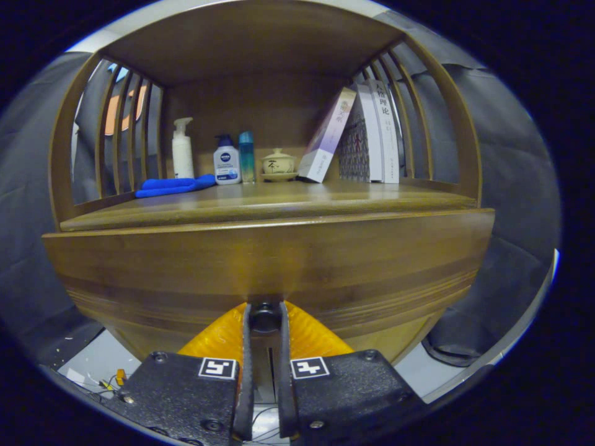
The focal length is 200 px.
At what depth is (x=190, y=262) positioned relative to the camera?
133mm

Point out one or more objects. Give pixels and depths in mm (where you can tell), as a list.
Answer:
- dark knob (264, 318): 128 mm
- worktop (300, 201)

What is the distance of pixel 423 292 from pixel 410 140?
0.290 metres

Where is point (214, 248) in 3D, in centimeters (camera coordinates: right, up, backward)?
(-5.9, -2.1, -13.3)

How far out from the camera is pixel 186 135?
1.190 ft

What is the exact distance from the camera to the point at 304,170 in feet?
1.251

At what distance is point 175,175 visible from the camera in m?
0.370

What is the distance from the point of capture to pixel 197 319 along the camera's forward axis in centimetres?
14.5

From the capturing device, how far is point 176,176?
369mm

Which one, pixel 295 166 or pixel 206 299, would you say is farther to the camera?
pixel 295 166

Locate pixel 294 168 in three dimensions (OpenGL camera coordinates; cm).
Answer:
(-0.5, 14.0, -43.7)

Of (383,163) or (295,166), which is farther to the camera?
(295,166)

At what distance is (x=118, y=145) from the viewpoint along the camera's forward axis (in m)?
0.222

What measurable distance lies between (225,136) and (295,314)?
45.0cm

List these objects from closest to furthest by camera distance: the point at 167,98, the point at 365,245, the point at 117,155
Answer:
1. the point at 365,245
2. the point at 117,155
3. the point at 167,98

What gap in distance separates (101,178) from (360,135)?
1.563 ft

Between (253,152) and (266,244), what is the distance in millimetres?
371

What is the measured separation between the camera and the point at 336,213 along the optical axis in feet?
0.479
